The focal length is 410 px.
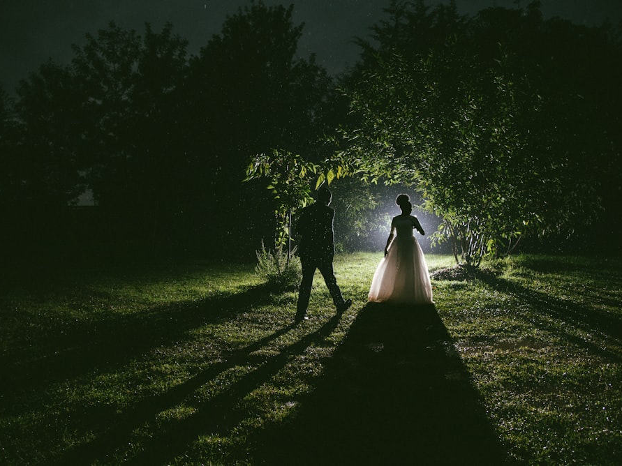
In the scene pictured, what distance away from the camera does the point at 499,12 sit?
20652 mm

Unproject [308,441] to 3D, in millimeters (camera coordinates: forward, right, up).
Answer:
(3476, -18, -1762)

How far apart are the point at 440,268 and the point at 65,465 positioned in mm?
12089

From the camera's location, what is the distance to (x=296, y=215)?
39.4ft

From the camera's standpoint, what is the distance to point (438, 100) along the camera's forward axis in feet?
33.3

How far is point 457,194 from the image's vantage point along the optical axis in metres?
9.79

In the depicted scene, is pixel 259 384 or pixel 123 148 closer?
pixel 259 384

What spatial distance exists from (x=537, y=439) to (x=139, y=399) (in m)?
3.78

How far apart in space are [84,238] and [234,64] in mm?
13933

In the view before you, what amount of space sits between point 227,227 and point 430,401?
57.2ft

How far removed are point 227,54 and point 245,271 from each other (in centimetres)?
1037

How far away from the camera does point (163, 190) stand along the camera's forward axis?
71.9 ft

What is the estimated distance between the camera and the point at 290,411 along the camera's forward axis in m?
3.98

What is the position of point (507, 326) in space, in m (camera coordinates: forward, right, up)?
(6.88, 3.27, -1.55)

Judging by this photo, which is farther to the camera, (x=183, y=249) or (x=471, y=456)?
(x=183, y=249)

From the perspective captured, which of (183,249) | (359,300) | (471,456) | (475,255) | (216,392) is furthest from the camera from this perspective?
(183,249)

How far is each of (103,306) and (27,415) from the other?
527 cm

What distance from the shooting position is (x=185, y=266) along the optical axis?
15.9m

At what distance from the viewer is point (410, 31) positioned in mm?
22612

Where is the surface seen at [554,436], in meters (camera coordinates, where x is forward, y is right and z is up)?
(3.49, 2.06, -1.72)

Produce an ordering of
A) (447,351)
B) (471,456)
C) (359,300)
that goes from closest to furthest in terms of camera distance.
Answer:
(471,456), (447,351), (359,300)

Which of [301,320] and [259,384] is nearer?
[259,384]

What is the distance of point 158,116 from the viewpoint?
2247 cm
